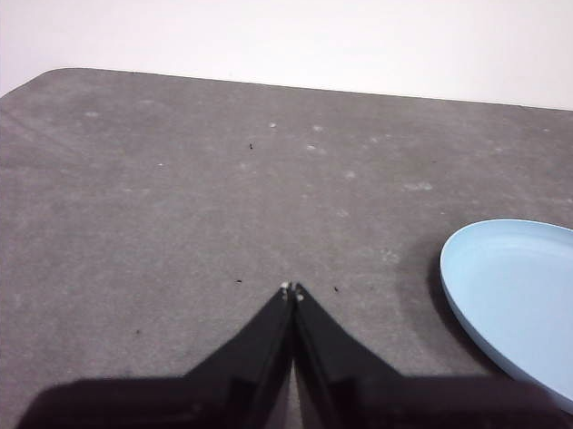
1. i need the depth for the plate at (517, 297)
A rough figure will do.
From the lens, the plate at (517, 297) is about 13 inches away.
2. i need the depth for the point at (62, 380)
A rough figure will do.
From the lens, the point at (62, 380) is about 9 inches away.
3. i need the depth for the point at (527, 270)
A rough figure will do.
From the lens, the point at (527, 270) is about 14 inches away.
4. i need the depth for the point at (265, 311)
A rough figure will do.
From the lens, the point at (265, 311) is about 4 inches away.
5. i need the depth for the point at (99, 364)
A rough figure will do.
From the lens, the point at (99, 364) is about 9 inches away.
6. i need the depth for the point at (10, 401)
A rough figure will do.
From the lens, the point at (10, 401) is about 9 inches away.
